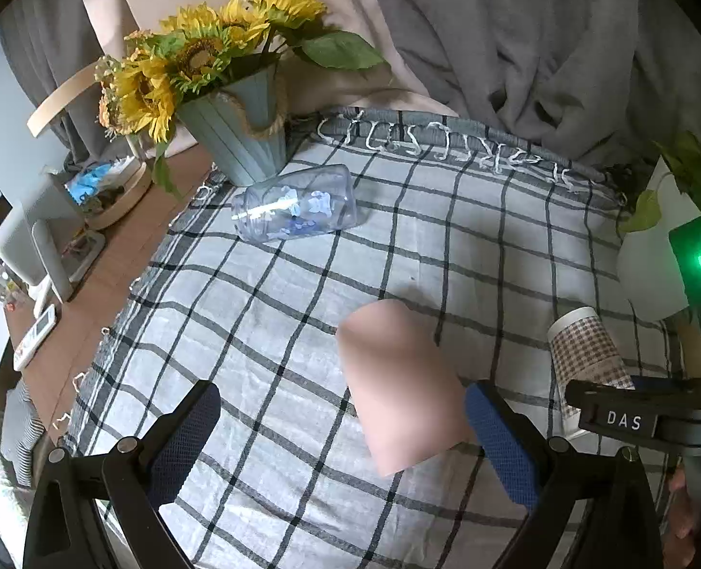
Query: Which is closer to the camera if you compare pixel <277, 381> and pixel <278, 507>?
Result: pixel <278, 507>
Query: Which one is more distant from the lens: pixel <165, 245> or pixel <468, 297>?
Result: pixel <165, 245>
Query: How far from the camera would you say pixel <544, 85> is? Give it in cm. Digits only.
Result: 23.6
